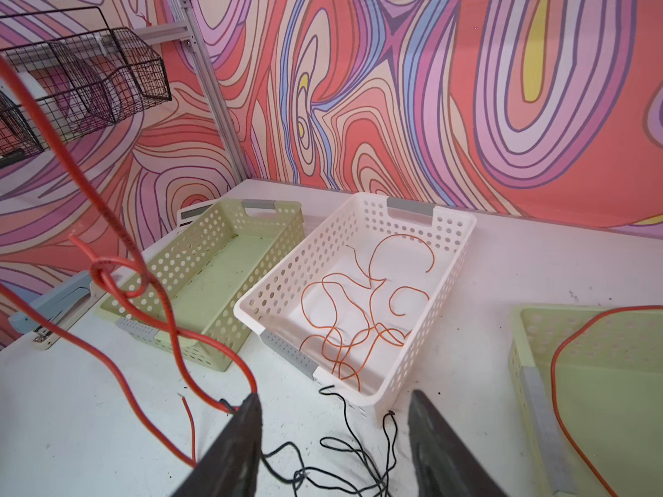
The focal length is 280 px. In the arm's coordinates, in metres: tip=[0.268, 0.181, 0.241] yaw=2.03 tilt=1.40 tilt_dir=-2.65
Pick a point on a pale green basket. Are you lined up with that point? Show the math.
Pale green basket: pixel (629, 370)
Going straight down, the gripper lands: below the picture
Offset right in the picture ≈ 0.277 m
Offset up in the picture ≈ 0.113 m
Picture right, in the arm's axes = (cos(yaw), sin(yaw)) = (cos(2.03), sin(2.03)) = (-0.443, 0.896)
Picture up, in the arm's axes = (-sin(yaw), cos(yaw)) = (-0.896, -0.443)
Move = offset right × picture right + offset up × picture up = 0.277 × (-0.443, 0.896) + 0.113 × (-0.896, -0.443) = (-0.224, 0.198) m
Target = tip + move = (0.268, 0.181) + (-0.224, 0.198) = (0.044, 0.379) m
Distance to move = √((-0.224)² + 0.198²) = 0.299 m
Lined up (within 0.02 m)? 0.299 ≥ 0.02, so no
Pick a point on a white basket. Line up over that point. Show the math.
White basket: pixel (361, 223)
Going straight down, the gripper lands: below the picture
Offset right in the picture ≈ 0.030 m
Offset up in the picture ≈ 0.405 m
Picture right, in the arm's axes = (cos(yaw), sin(yaw)) = (cos(2.03), sin(2.03)) = (-0.443, 0.896)
Picture up, in the arm's axes = (-sin(yaw), cos(yaw)) = (-0.896, -0.443)
Move = offset right × picture right + offset up × picture up = 0.030 × (-0.443, 0.896) + 0.405 × (-0.896, -0.443) = (-0.376, -0.153) m
Target = tip + move = (0.268, 0.181) + (-0.376, -0.153) = (-0.108, 0.028) m
Distance to move = √((-0.376)² + (-0.153)²) = 0.406 m
Lined up before the move (within 0.02 m)? 0.406 ≥ 0.02, so no
